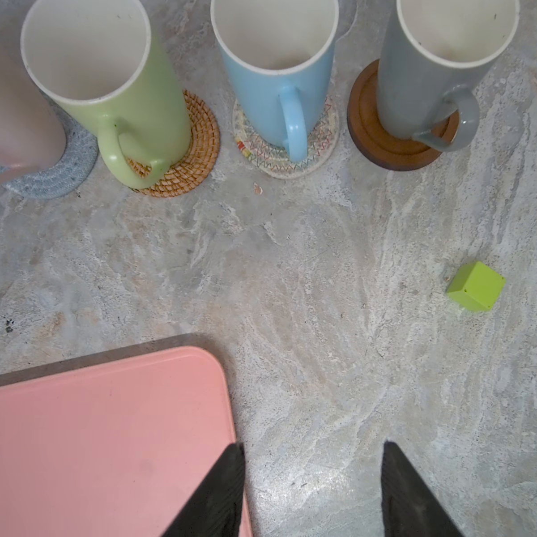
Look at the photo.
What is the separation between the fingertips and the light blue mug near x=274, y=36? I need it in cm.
27.6
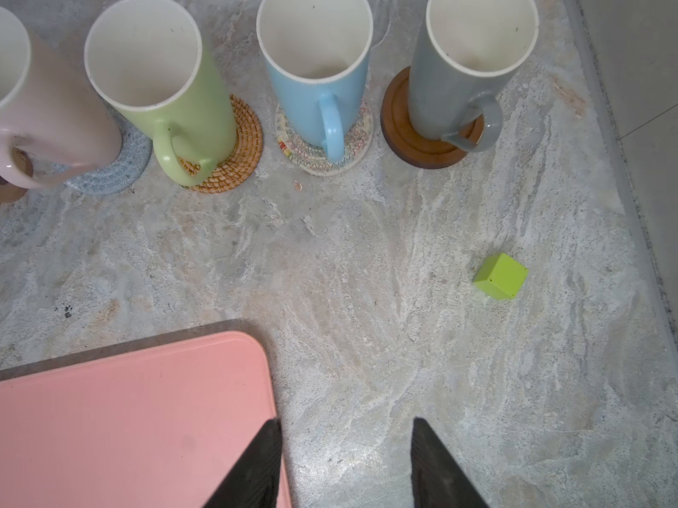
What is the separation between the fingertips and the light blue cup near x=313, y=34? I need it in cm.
27.5
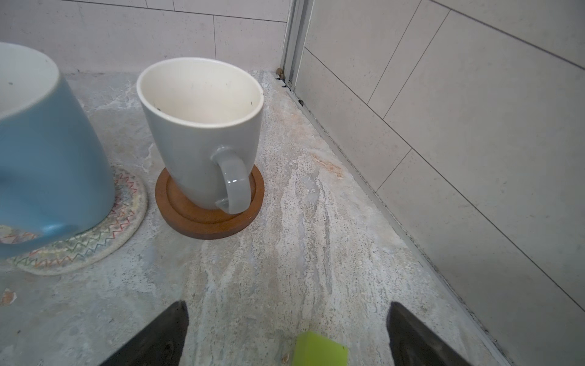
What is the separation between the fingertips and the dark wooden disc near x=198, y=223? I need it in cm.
12.5
